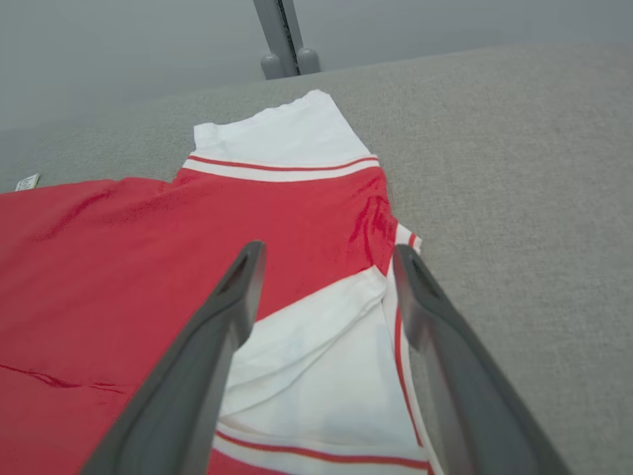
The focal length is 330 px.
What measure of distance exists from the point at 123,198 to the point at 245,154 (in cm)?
10.6

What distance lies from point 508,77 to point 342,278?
245 mm

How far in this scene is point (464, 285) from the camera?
7.41 inches

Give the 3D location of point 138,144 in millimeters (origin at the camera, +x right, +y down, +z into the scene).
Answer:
(-182, -96, 336)

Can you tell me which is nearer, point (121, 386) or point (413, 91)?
point (121, 386)

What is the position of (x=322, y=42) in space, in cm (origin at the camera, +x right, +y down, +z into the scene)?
(1.0, -35.0, 57.0)

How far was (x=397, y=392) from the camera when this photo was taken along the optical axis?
0.549ft

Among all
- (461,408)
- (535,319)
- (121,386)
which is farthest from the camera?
(121,386)

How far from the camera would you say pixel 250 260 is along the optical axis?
0.316ft

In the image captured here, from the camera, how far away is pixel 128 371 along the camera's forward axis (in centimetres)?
20.3

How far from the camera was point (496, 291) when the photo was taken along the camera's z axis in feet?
0.602

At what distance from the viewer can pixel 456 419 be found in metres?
0.061

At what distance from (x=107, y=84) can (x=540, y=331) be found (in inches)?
33.13

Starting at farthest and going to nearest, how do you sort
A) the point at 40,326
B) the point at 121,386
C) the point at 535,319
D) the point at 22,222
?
the point at 22,222
the point at 40,326
the point at 121,386
the point at 535,319

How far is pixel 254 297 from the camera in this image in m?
0.092

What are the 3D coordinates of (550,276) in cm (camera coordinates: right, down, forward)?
(13.8, 2.3, 18.2)

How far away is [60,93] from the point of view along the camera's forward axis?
2.297 feet

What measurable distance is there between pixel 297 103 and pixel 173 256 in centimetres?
18.4

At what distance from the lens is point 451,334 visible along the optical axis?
2.90 inches

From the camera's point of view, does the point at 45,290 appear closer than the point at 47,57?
Yes

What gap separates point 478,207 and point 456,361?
171 mm

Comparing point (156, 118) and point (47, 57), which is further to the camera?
point (47, 57)

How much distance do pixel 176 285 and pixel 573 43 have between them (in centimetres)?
42.0
